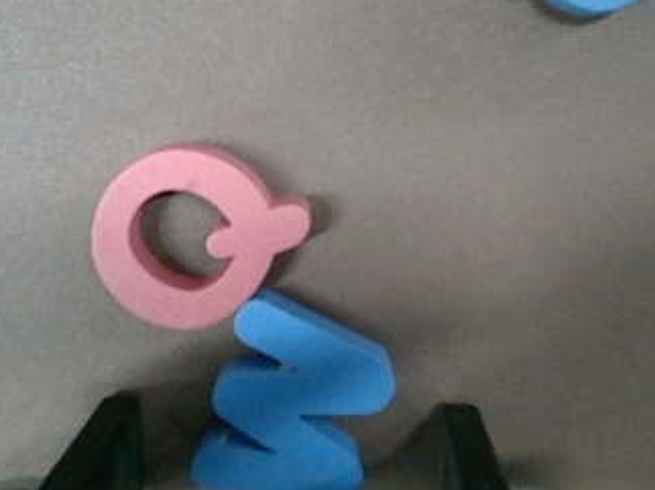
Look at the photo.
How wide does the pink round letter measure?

0.031 m

